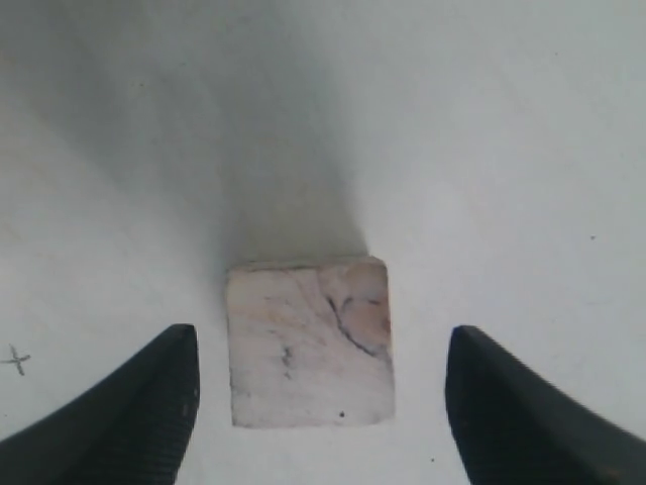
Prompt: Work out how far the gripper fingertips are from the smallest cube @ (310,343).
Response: 0.4 cm.

